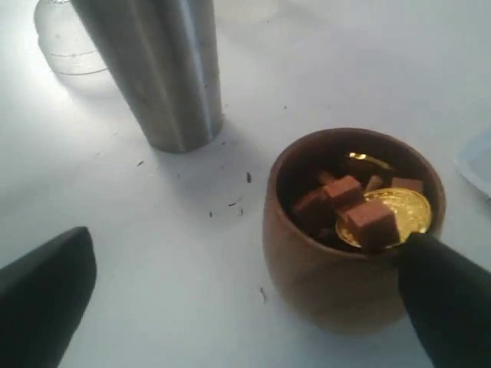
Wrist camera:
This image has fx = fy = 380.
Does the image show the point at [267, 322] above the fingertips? No.
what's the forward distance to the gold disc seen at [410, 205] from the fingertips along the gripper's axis 2.1cm from the fingertips.
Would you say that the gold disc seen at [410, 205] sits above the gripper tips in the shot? Yes.
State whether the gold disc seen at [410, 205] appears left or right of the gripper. Right, that's it.
